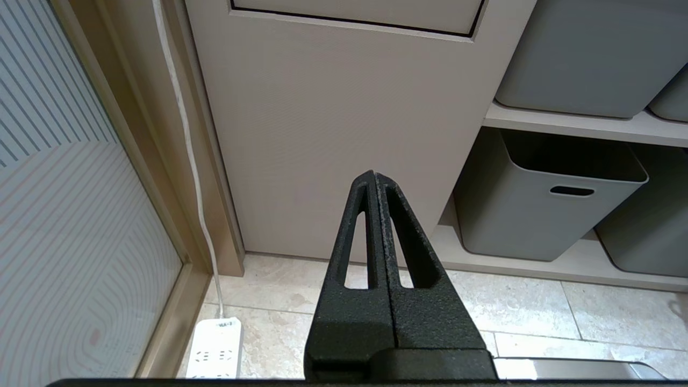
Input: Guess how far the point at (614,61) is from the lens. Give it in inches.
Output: 18.2 in
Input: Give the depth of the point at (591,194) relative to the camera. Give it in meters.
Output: 0.647 m
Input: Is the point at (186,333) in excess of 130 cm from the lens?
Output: No
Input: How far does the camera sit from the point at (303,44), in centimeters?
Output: 45.3 cm
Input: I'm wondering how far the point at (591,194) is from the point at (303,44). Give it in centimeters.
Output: 58.5 cm
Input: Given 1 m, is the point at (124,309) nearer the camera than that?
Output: Yes
